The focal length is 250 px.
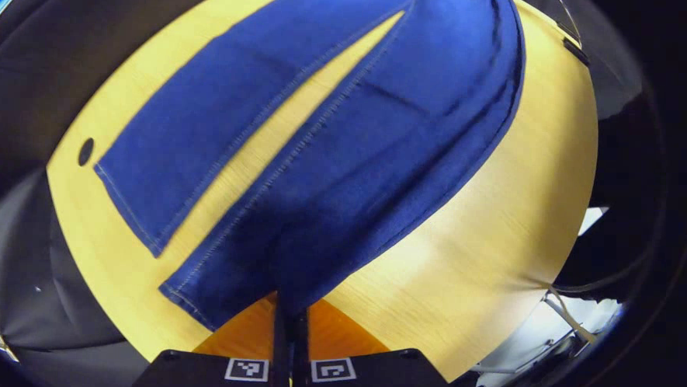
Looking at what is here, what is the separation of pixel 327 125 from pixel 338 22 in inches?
7.61

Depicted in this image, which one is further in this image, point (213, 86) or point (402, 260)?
point (213, 86)

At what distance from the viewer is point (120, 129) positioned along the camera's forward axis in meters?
0.248

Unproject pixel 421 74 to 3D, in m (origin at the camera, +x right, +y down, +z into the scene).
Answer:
(0.095, -0.149, 0.243)

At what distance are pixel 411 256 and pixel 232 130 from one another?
22.9cm

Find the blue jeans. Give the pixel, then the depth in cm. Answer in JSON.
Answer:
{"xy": [340, 124], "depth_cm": 23.6}

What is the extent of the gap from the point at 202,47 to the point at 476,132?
389mm

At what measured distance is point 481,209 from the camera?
0.704 ft

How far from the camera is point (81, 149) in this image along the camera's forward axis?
23.9 cm

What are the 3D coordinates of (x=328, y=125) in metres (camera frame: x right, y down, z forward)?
(-0.013, -0.076, 0.236)

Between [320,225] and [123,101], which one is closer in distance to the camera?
[320,225]

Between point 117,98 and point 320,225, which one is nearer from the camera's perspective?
point 320,225

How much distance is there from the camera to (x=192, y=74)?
0.260m

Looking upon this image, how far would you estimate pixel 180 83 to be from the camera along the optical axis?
0.845ft

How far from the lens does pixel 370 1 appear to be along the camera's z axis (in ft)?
0.916

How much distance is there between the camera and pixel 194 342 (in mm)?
190

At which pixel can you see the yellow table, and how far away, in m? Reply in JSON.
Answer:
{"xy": [495, 233], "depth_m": 0.209}

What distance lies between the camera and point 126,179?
229 millimetres

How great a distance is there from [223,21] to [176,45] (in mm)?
94
